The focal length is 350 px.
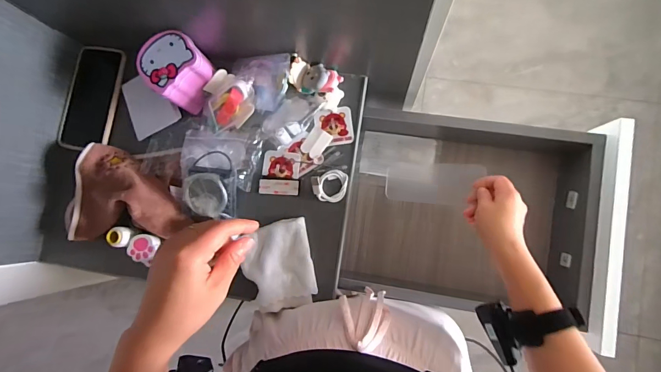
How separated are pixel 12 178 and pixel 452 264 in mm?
672

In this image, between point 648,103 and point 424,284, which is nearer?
point 424,284

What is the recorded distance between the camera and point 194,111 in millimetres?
532

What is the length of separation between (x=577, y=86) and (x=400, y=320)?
3.556 ft

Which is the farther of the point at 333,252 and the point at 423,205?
the point at 423,205

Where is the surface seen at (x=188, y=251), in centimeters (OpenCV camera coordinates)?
(-11.1, 5.1, 27.6)

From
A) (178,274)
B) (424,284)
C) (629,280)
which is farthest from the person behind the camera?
(629,280)

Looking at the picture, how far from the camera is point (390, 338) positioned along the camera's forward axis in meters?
0.393

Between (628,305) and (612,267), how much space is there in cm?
84.8

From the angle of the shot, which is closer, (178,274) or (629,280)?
(178,274)

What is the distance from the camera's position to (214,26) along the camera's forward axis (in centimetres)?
50.0

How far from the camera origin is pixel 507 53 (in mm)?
1130

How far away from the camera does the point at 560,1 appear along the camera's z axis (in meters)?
1.239

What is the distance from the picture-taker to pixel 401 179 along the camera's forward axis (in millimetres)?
627

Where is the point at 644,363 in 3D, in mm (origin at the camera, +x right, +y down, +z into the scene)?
(903, 511, 1017)

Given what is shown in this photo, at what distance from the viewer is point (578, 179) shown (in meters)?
0.540

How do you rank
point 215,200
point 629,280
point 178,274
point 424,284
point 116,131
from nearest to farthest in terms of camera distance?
point 178,274 → point 215,200 → point 116,131 → point 424,284 → point 629,280

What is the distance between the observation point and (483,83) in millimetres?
1175

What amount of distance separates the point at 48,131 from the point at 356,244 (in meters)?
0.514

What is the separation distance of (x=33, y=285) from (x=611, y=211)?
827 millimetres

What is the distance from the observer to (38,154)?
515 millimetres

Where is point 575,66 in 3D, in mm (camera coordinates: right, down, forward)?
(760, -371, 1095)

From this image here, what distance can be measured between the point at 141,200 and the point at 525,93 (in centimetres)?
116.4
